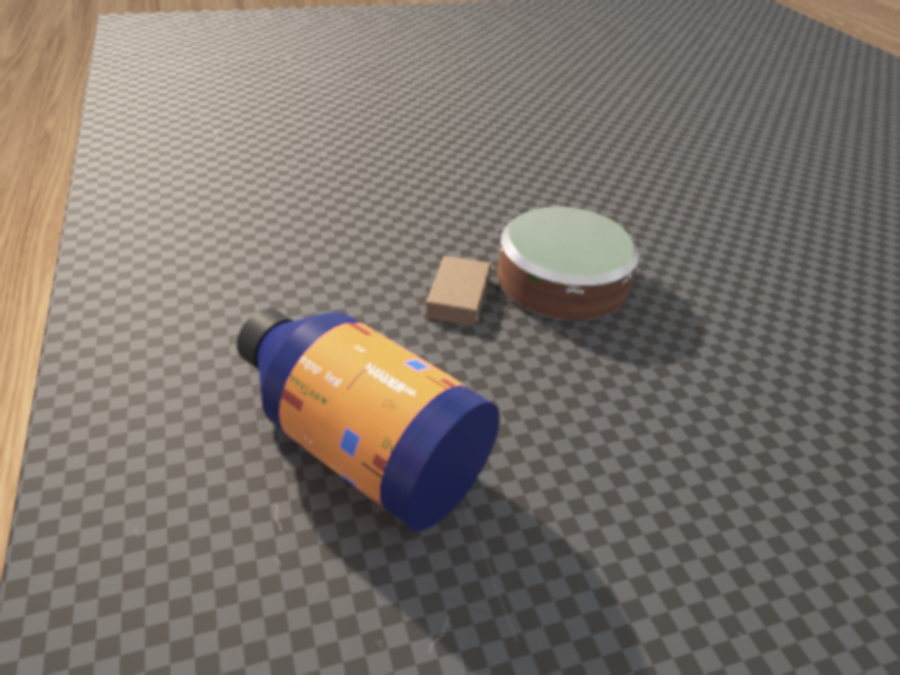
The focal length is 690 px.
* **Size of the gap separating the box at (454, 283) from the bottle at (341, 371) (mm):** 68
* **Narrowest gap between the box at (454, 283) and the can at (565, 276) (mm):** 5
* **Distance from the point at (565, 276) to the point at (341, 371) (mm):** 162
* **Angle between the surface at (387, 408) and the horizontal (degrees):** 26
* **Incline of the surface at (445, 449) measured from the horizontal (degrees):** 89
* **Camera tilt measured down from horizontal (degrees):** 41
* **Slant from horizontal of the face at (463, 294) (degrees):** 0
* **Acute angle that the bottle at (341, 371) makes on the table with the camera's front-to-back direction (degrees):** 54
